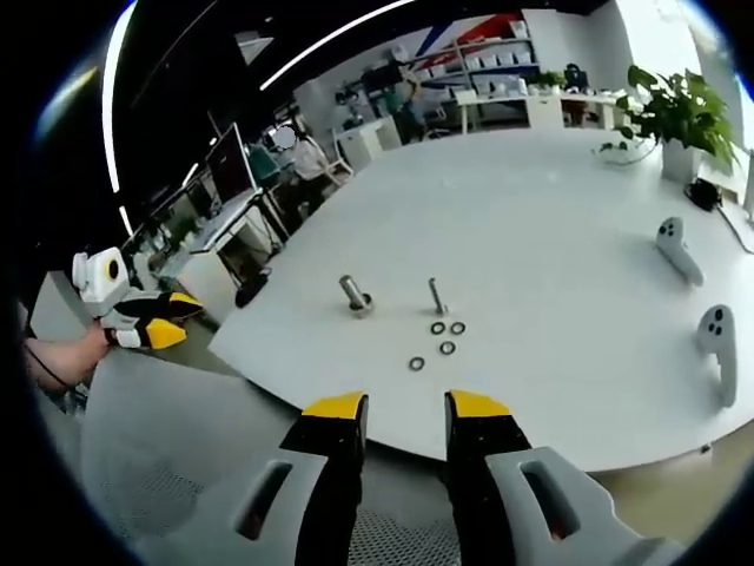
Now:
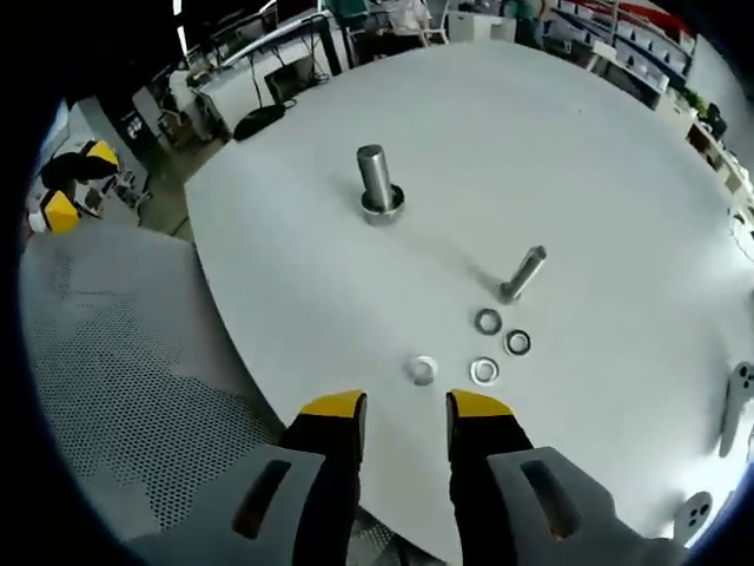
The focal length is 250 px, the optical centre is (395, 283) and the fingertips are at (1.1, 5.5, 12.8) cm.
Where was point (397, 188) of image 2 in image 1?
[365, 293]
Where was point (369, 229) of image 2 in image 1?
[359, 320]
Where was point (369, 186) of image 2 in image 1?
[352, 297]
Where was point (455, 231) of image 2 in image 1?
[403, 299]
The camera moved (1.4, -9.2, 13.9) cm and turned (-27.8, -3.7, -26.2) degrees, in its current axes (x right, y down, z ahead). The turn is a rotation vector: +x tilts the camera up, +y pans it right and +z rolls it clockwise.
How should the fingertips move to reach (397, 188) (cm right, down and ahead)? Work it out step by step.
Same point in image 1: (365, 293)
Lens distortion: too large to triangulate
Estimated depth ≈ 19.3 cm
Right of the camera ≈ 0.1 cm
Down from the camera ≈ -7.8 cm
From the fingertips = (right, down, depth) - fingertips = (0.1, -7.8, 19.3) - (1.1, 5.5, 12.8) = (-1.0, -13.3, 6.5) cm
Between the fingers? no
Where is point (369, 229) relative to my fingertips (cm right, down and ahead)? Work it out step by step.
Same point in image 1: (359, 320)
Lens distortion: small
Corrected for the turn = (359, 320) rotated by (27.8, 3.7, 26.2) degrees = (389, 182)
Shift in y = 182 - 229 = -47 px
Pixels from centre = 182 - 283 = -101 px
Depth = (focal length · move down - pixels from centre · move ahead) / shift = (250 · (-9.2) - (-101) · 13.9) / (-47) = (-2300 - (-1403.9)) / (-47) = -896.1 / (-47) = 19.1 cm
Right of the camera = (x - centre x) · depth / focal length = (369 - 395) · 19.1 / 250 = -2.0 cm
Down from the camera = (y - centre y) · depth / focal length = (229 - 283) · 19.1 / 250 = -4.1 cm
From the fingertips = (right, down, depth) - fingertips = (-2.0, -4.1, 19.1) - (1.1, 5.5, 12.8) = (-3.1, -9.6, 6.3) cm
Between the fingers? no
